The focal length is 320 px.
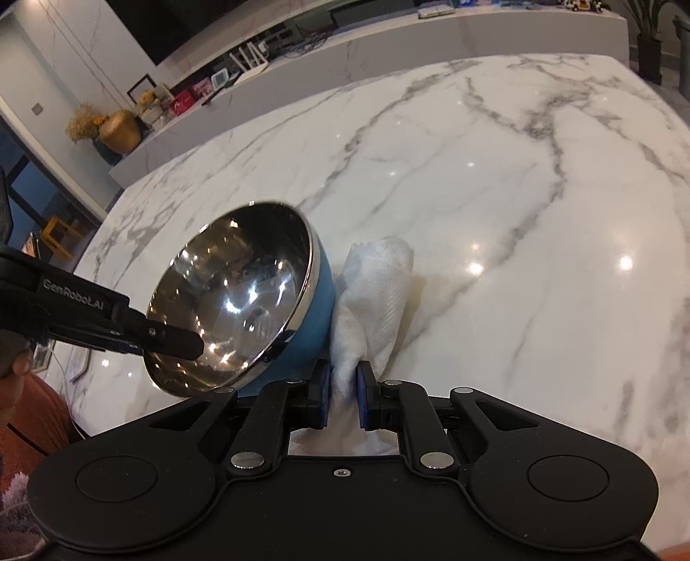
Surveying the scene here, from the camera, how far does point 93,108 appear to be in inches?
65.77

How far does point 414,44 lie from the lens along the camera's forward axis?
40.06 inches

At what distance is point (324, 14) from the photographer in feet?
3.799

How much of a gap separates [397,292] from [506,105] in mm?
277

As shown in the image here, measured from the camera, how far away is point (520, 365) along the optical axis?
0.497 ft

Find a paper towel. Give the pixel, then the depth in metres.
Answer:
(375,294), 0.151 metres

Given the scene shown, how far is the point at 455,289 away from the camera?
193mm

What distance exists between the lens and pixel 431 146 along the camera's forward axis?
277 millimetres

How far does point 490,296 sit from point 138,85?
2472 millimetres

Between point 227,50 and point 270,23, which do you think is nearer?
point 270,23

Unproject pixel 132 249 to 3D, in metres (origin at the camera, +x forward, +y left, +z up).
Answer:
(0.457, 0.353, 0.068)

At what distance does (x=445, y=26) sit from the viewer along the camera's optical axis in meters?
0.910

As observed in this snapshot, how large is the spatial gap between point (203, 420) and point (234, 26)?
191.7 centimetres

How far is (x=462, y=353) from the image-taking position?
0.170m

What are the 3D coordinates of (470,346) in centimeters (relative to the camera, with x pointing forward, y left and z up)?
(17.0, -7.2, -3.2)

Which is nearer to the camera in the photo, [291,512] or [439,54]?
[291,512]

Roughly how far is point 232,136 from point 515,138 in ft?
1.589

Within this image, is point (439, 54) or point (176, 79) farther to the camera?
point (176, 79)
